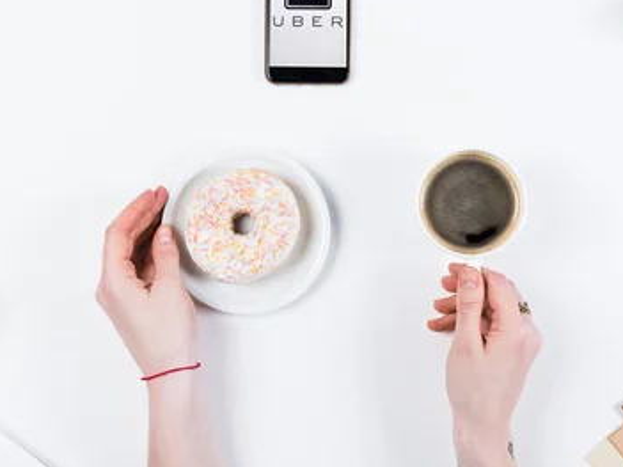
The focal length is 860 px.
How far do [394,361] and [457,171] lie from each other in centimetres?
22

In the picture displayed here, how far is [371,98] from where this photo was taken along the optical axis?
3.06ft

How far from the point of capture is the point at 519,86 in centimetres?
92

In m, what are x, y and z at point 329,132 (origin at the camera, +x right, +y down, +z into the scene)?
(0.02, -0.11, 0.94)

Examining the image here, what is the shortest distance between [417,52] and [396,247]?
0.70 feet

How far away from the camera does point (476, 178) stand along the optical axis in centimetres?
89

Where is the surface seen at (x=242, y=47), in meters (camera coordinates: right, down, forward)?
(-0.08, -0.20, 0.94)

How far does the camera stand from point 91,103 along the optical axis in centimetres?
96

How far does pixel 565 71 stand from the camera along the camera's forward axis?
0.92 m

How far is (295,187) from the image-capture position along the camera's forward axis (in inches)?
35.9

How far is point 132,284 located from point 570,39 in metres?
0.53

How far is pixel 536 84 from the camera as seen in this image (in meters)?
0.92

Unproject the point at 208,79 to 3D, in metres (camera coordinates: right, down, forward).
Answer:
(-0.11, -0.17, 0.95)

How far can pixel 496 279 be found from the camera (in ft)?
2.82

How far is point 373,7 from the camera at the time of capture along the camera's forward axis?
0.93m

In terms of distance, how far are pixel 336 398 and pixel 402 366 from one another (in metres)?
0.08

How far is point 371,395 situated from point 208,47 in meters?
0.42

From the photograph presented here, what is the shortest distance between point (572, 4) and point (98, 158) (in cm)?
54
